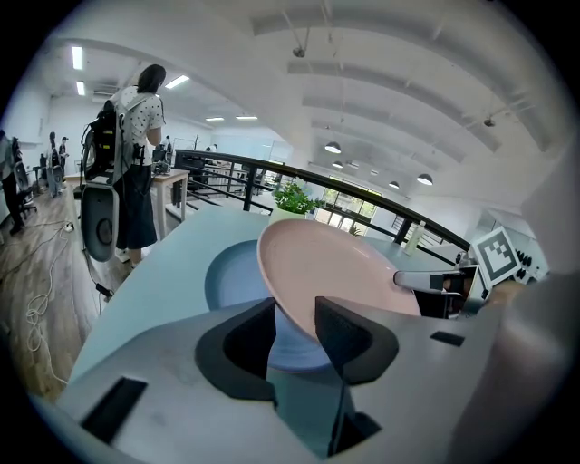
distance from the blue plate @ (230, 276) to the spot at pixel (178, 261) is roughly 117 millimetres
A straight line from the pink plate @ (335, 271) to the spot at pixel (271, 168) would be 1163 millimetres long.
From the look of it, the spot at pixel (380, 132) is 3659 millimetres from the camera.
The camera's distance to the blue plate @ (230, 276) comes out to 201 millimetres.
The spot at pixel (350, 282) lies at a distance from the spot at pixel (380, 132) of about 5716 millimetres.
The spot at pixel (178, 261) has a depth from the camera of 209 millimetres.
The pink plate @ (335, 271) sits 168 millimetres from the camera.
From the viewpoint, the spot at pixel (285, 126) is farther than the spot at pixel (271, 168) by approximately 2580 millimetres.
